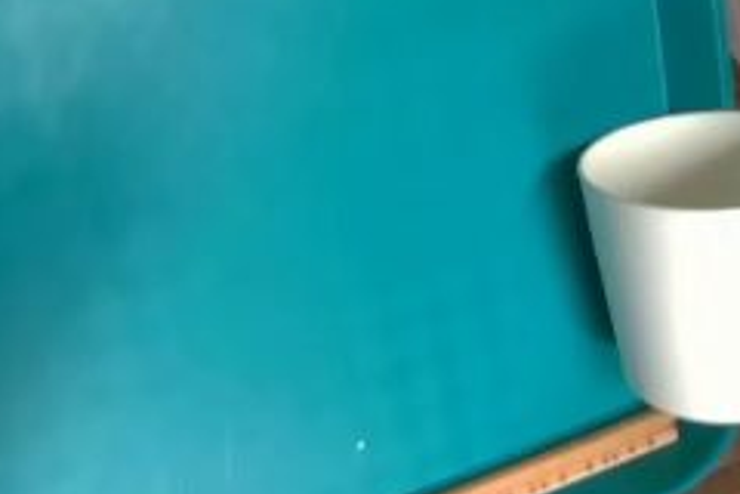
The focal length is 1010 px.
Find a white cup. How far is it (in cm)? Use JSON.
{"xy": [707, 186], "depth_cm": 32.6}
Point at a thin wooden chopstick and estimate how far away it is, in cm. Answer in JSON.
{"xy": [578, 461], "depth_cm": 36.7}
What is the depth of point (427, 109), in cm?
32.5
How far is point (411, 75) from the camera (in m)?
0.32
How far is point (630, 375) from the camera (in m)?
0.34
